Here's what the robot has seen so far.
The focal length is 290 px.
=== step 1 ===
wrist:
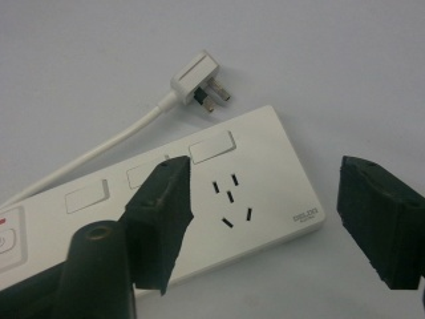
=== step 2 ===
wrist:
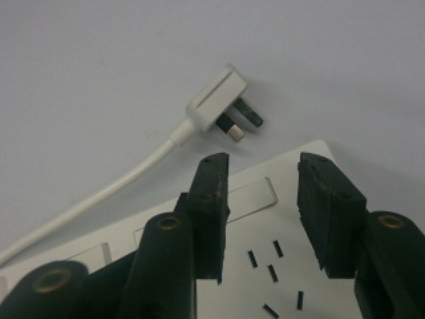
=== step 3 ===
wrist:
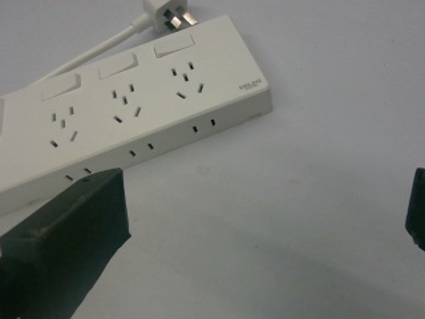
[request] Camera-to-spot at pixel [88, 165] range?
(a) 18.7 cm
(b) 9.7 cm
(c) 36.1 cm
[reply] a
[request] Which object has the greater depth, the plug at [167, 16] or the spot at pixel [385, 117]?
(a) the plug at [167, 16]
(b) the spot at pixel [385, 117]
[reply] a
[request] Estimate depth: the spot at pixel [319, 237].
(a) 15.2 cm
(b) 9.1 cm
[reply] a
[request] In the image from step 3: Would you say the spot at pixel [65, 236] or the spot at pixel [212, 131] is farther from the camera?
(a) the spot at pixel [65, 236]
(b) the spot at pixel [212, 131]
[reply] b
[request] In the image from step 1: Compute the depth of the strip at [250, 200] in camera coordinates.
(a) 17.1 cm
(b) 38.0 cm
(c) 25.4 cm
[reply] a
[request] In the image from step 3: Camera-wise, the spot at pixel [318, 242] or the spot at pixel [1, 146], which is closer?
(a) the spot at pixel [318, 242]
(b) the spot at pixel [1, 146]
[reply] a
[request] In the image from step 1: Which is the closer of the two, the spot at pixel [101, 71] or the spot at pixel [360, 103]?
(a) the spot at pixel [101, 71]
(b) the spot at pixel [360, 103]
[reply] b
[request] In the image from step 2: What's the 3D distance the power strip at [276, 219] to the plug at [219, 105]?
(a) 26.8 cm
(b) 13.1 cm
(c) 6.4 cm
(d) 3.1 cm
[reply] c
